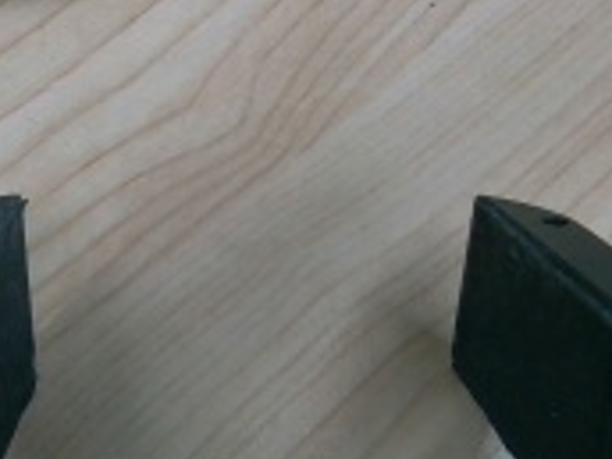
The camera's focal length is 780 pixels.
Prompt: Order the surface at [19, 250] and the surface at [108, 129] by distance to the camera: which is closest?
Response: the surface at [19, 250]

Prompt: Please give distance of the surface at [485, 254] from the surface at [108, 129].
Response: around 0.063 meters

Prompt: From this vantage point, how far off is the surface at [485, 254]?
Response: around 0.089 meters

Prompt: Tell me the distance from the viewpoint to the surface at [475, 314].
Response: around 0.092 meters

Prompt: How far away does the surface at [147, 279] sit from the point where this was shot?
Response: around 0.110 meters

